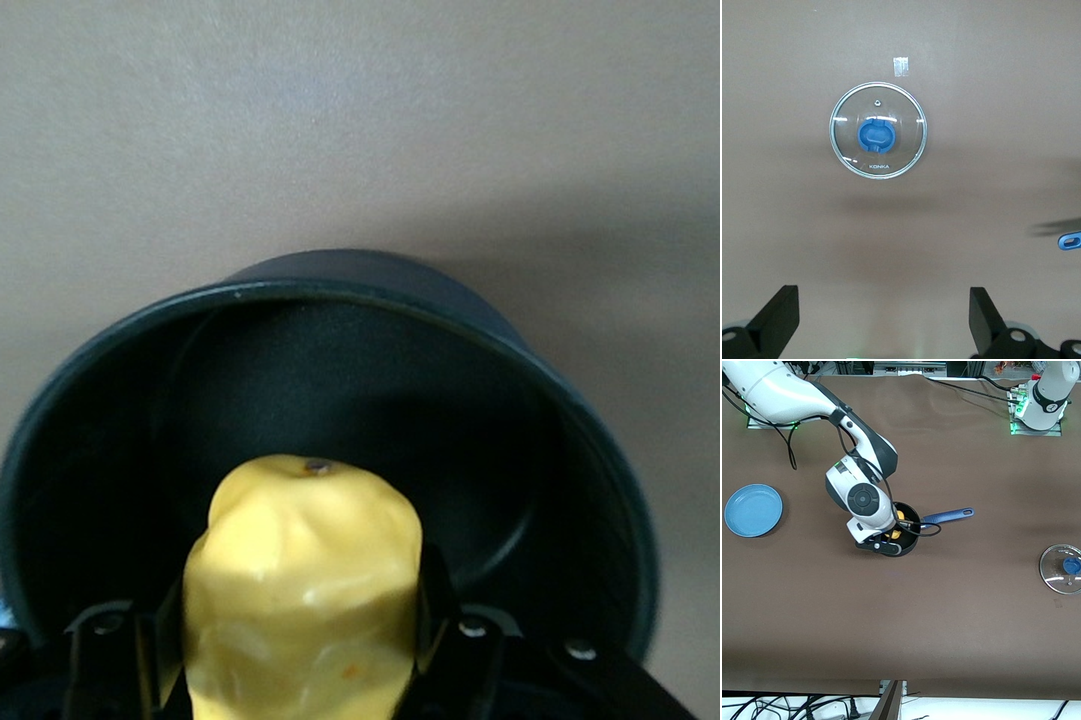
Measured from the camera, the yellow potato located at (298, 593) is 12.2 cm away.
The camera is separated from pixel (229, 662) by 12.2 cm.
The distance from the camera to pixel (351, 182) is 19.8 cm.
